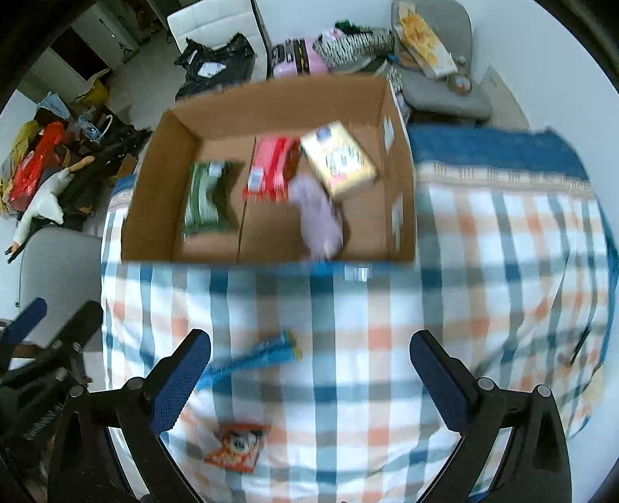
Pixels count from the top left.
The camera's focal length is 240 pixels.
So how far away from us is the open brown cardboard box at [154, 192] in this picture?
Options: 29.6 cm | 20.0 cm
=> 29.6 cm
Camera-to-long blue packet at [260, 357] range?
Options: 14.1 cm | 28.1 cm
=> 28.1 cm
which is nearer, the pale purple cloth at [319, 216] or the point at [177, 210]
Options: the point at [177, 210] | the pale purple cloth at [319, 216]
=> the pale purple cloth at [319, 216]
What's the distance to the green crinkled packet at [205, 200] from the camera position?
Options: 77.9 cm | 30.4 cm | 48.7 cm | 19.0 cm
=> 30.4 cm
